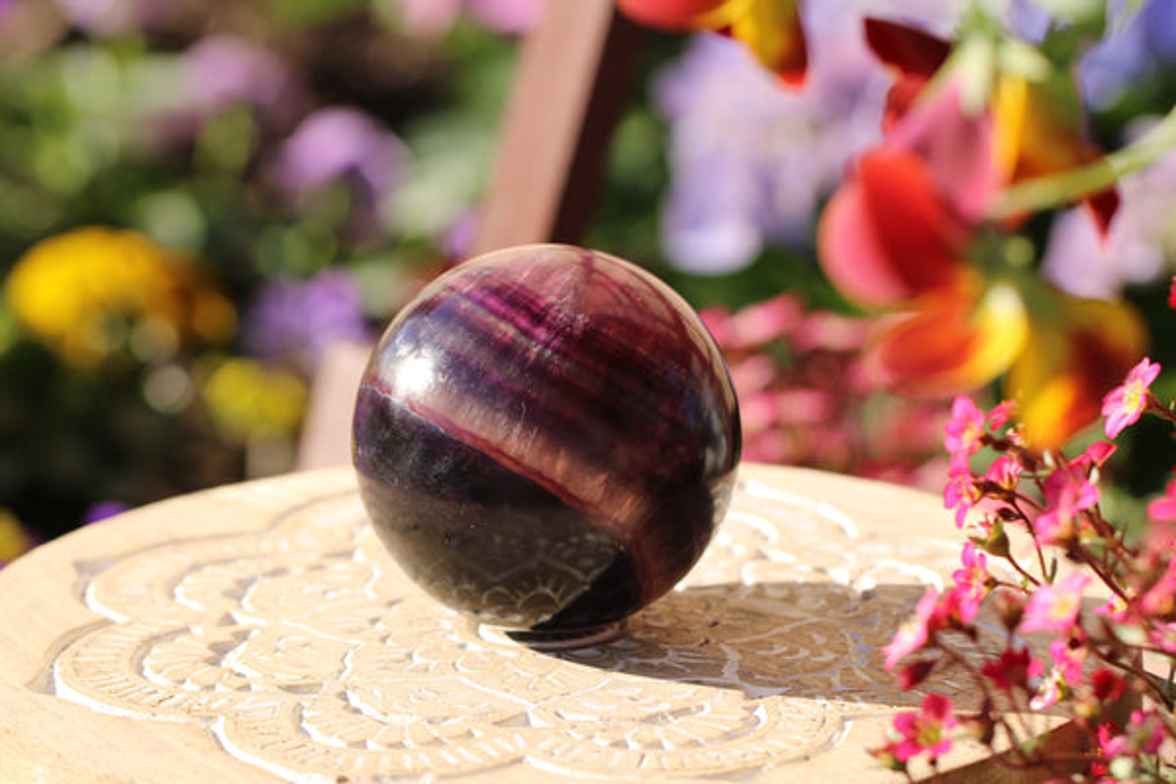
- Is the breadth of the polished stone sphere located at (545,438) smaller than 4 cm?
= nope
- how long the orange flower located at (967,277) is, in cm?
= 4.3
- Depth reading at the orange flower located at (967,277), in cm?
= 25.1
